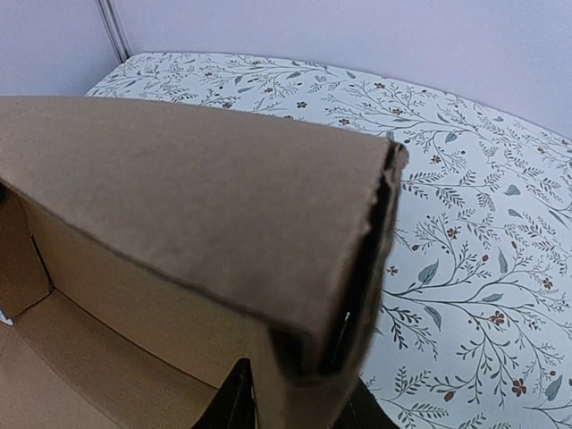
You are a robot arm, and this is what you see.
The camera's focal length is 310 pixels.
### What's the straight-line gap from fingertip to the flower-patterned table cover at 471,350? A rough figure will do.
23 centimeters

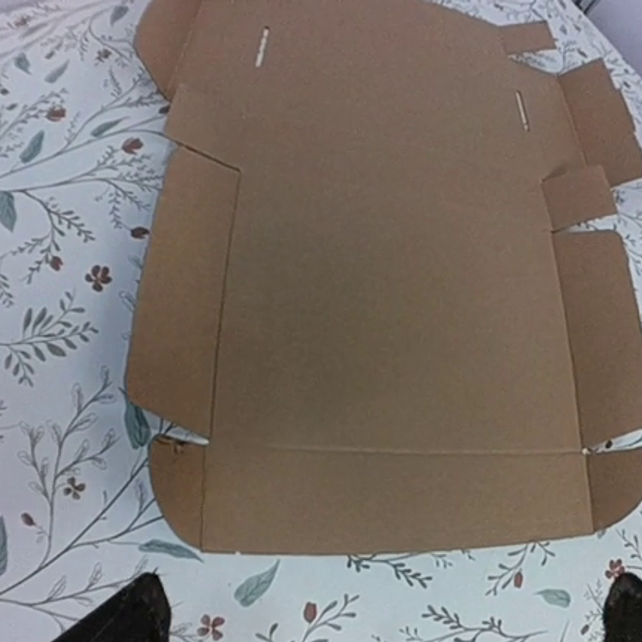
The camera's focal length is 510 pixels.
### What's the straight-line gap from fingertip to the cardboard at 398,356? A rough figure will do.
23 centimeters

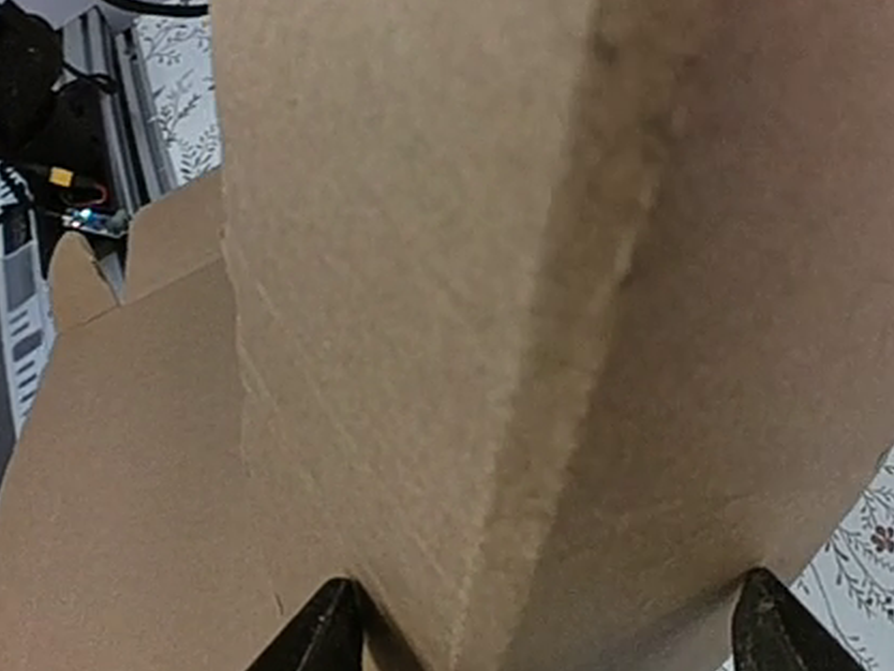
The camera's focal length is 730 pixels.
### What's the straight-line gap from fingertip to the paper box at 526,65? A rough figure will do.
8 centimeters

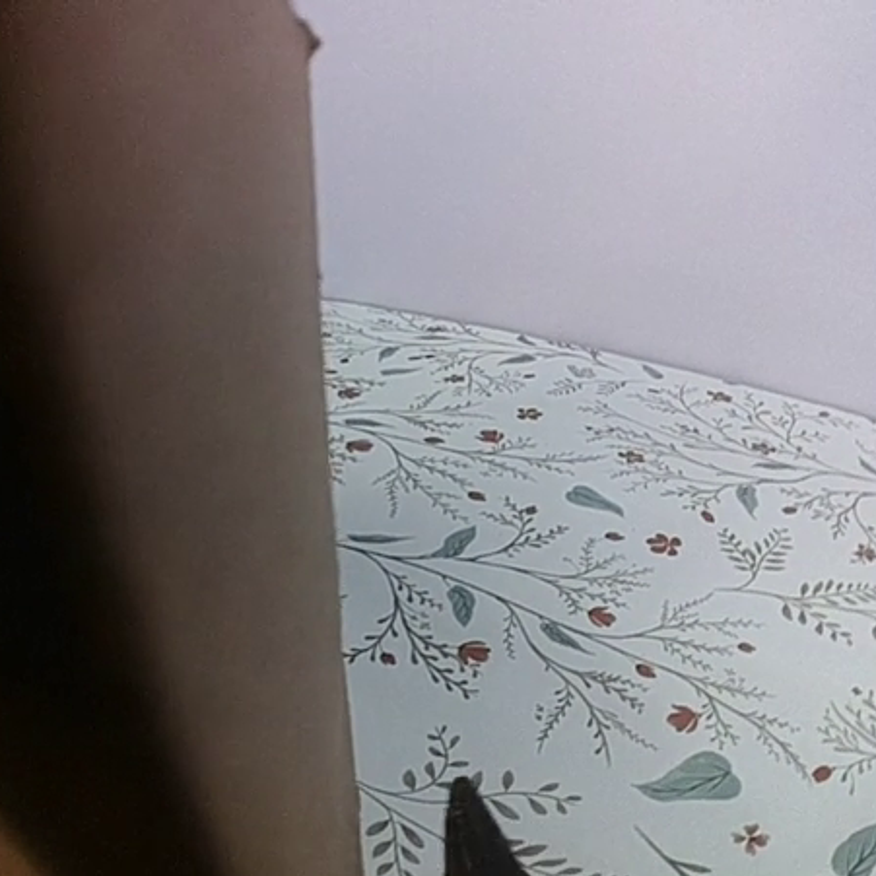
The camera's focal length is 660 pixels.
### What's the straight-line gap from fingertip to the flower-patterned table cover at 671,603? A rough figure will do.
19 centimeters

